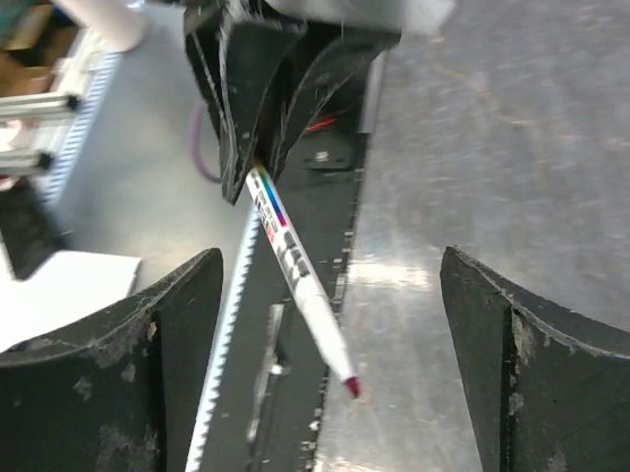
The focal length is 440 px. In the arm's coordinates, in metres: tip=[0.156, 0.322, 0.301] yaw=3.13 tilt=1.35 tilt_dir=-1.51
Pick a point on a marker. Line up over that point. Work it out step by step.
Marker: pixel (308, 292)
Spot straight below the gripper: (426, 359)
Offset right in the picture ≈ -0.006 m
Offset up in the picture ≈ -0.013 m, after correcting for the viewing angle (in raw pixels, the point is above the landing spot)
Picture right, in the arm's axes = (cos(yaw), sin(yaw)) = (cos(3.13), sin(3.13)) = (-1.000, 0.012)
Picture up, in the arm's axes = (-sin(yaw), cos(yaw)) = (-0.012, -1.000)
Move = offset right × picture right + offset up × picture up = -0.006 × (-1.000, 0.012) + (-0.013) × (-0.012, -1.000) = (0.006, 0.013) m
Target = tip + move = (0.156, 0.322) + (0.006, 0.013) = (0.162, 0.335) m
Length of the move = √(0.006² + 0.013²) = 0.014 m
Already lined up (within 0.02 m)? 0.014 < 0.02, so yes
